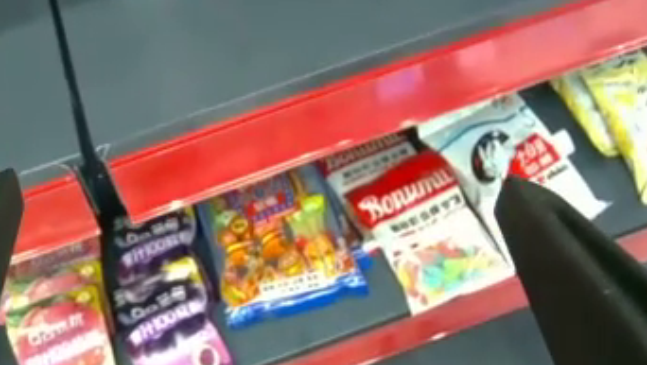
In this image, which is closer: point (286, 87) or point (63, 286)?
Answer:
point (286, 87)
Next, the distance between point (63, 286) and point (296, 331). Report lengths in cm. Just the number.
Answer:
27.9
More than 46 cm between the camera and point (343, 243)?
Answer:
yes
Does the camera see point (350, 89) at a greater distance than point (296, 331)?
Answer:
no
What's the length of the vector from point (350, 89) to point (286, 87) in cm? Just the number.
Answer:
3.5
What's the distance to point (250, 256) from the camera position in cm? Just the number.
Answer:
71.3
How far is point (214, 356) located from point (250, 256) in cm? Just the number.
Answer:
12.2
